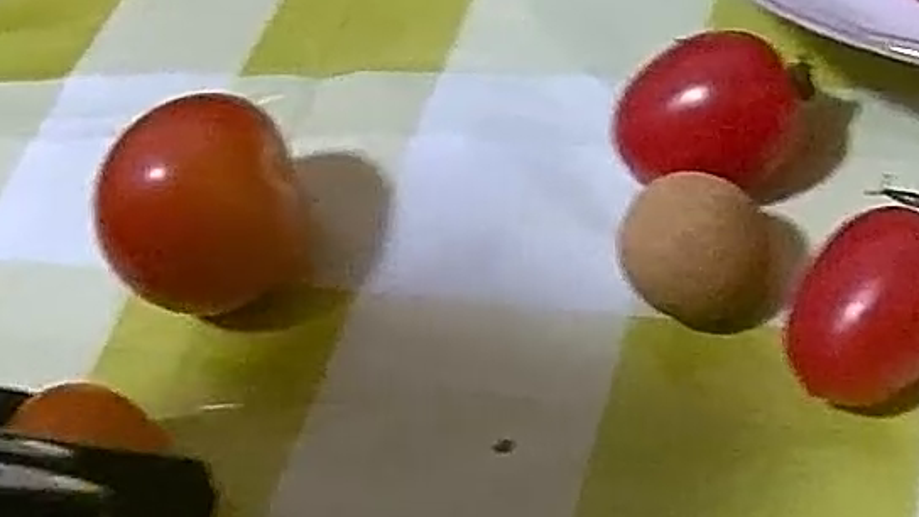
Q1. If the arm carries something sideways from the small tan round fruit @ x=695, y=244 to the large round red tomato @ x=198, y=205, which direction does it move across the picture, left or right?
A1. left

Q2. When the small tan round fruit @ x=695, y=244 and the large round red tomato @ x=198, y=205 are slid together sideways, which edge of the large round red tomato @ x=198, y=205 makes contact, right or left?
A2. right

